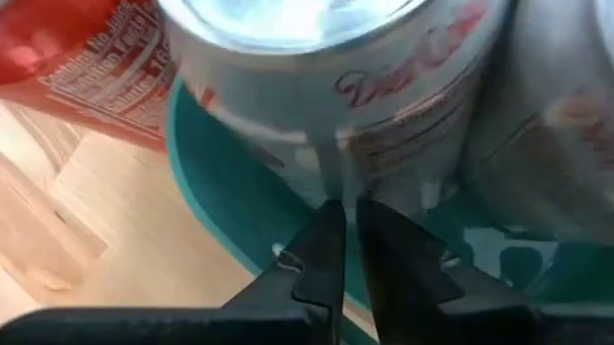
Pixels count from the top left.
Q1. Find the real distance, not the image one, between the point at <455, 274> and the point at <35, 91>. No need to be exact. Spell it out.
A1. Four inches.

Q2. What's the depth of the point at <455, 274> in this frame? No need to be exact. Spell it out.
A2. Three inches.

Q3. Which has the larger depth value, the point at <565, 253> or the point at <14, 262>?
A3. The point at <14, 262>.

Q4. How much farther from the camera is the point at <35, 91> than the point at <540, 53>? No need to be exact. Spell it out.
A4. Two inches.

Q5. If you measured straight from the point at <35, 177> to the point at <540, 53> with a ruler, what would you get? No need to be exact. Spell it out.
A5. Ten inches.

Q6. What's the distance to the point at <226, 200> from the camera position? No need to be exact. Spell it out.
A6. Five inches.

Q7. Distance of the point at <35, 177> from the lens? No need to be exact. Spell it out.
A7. Nine inches.

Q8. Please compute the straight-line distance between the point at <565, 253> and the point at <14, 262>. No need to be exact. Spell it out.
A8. Ten inches.

